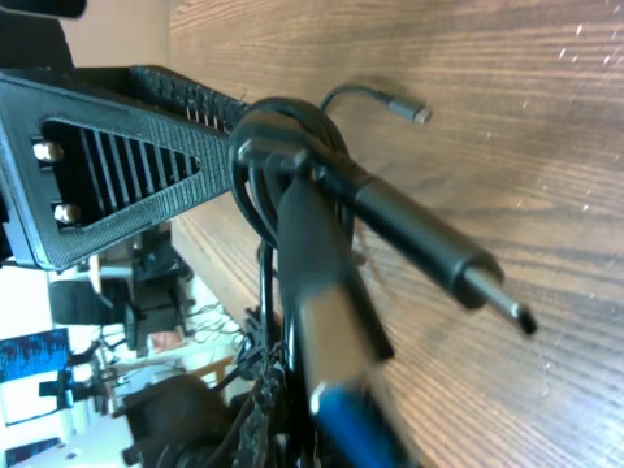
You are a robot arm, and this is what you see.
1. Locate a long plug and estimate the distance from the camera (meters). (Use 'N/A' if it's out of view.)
(425, 247), 0.086 meters
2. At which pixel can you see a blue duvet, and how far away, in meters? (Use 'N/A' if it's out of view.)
N/A
